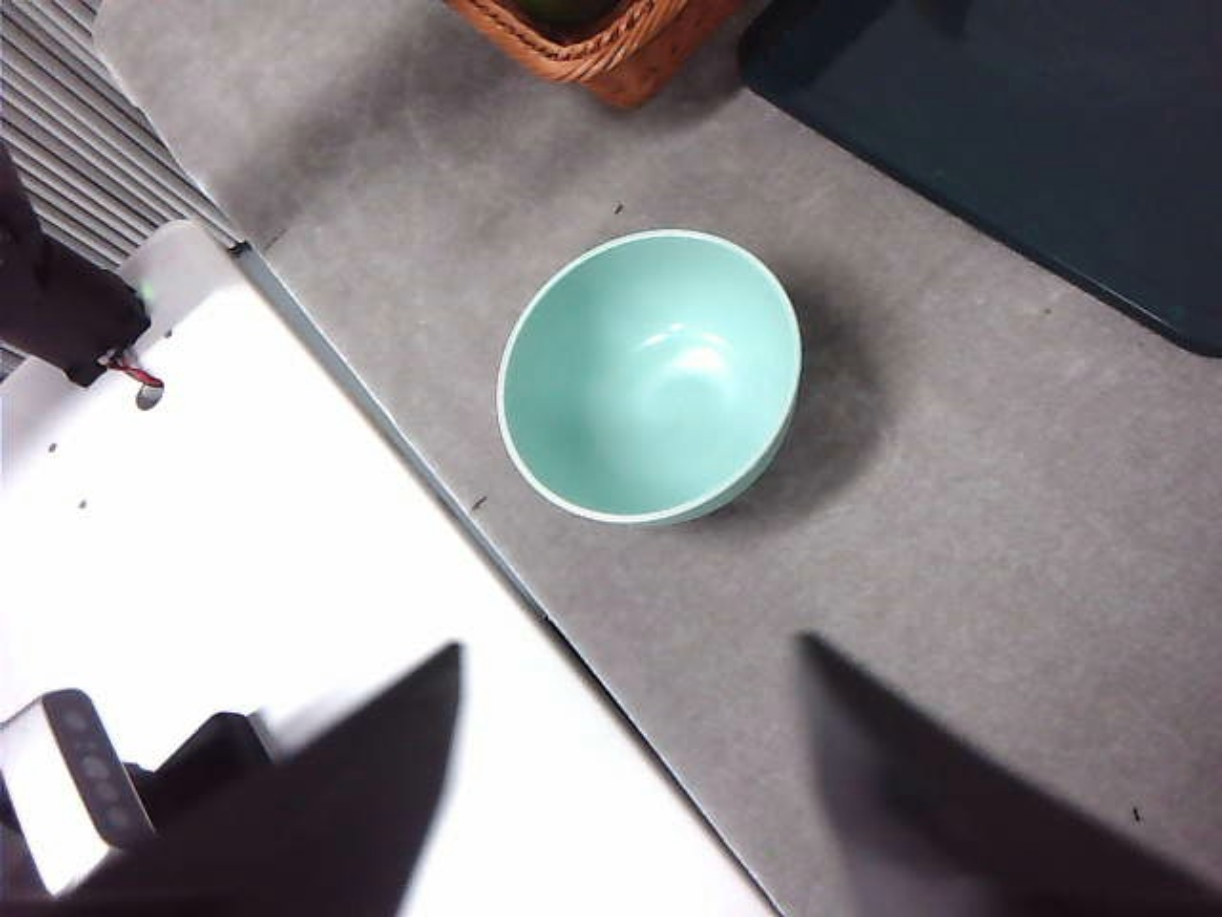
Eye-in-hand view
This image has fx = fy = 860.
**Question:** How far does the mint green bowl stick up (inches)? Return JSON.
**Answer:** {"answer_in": 2.2}

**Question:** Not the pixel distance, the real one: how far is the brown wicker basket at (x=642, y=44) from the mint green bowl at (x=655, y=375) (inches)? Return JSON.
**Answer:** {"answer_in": 5.9}

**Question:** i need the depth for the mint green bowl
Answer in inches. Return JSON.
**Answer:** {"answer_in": 14.8}

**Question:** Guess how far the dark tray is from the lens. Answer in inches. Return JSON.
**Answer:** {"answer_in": 13.8}

